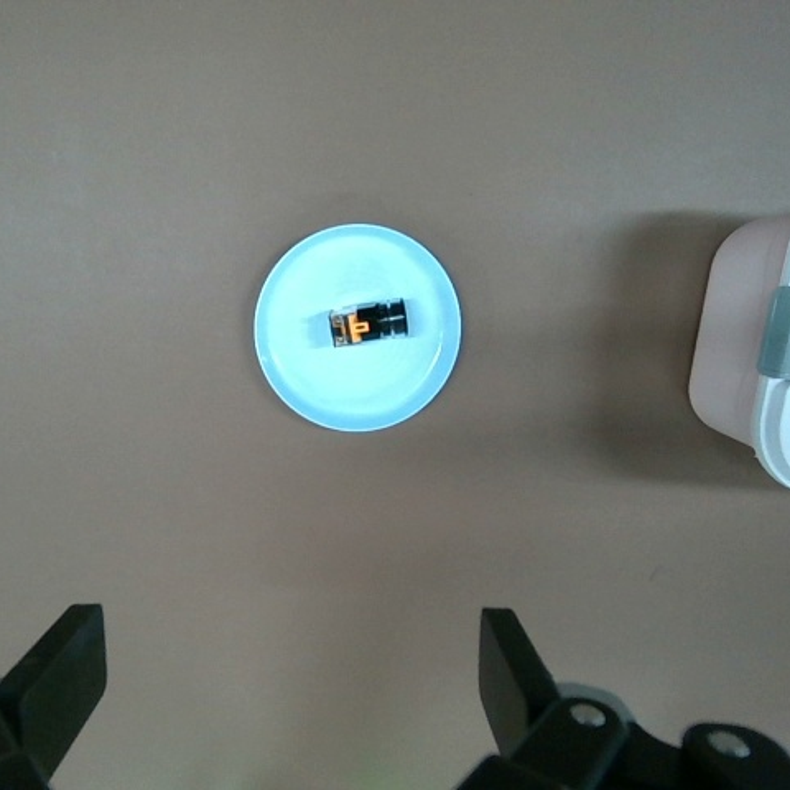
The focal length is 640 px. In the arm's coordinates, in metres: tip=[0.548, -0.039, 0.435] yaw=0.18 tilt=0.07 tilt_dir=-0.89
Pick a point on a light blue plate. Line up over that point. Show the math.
Light blue plate: at (369, 385)
Where the gripper would land: (306, 399)
Offset right in the picture ≈ 0.060 m
Offset up in the picture ≈ 0.010 m
Picture right, in the arm's axes = (cos(yaw), sin(yaw)) = (cos(0.18), sin(0.18)) = (0.984, 0.179)
Picture up, in the arm's axes = (-sin(yaw), cos(yaw)) = (-0.179, 0.984)
Move = offset right × picture right + offset up × picture up = 0.060 × (0.984, 0.179) + 0.010 × (-0.179, 0.984) = (0.057, 0.021) m
New position = tip + move = (0.548, -0.039) + (0.057, 0.021) = (0.605, -0.018) m
Length of the move = √(0.057² + 0.021²) = 0.061 m
Lined up before the move (within 0.02 m)? 0.061 ≥ 0.02, so no
